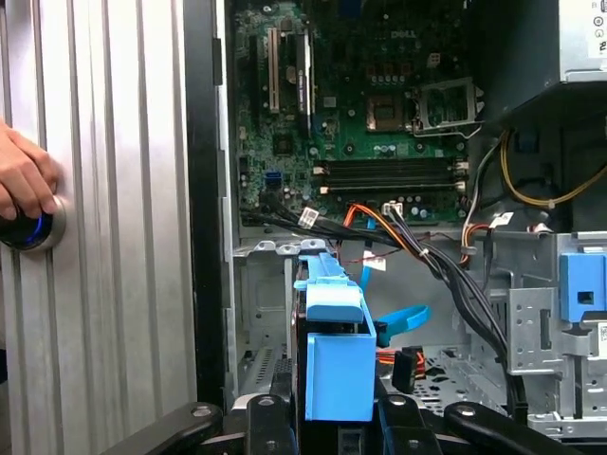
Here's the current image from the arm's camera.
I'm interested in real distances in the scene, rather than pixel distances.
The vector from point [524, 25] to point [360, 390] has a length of 32.6 cm.
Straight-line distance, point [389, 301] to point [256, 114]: 25.3 cm.
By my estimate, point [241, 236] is 41.7 cm from the camera.
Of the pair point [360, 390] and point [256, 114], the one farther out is point [256, 114].
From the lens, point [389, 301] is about 42.4 cm away.
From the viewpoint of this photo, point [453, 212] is 40.2 cm away.
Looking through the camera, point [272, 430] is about 9.6 cm away.
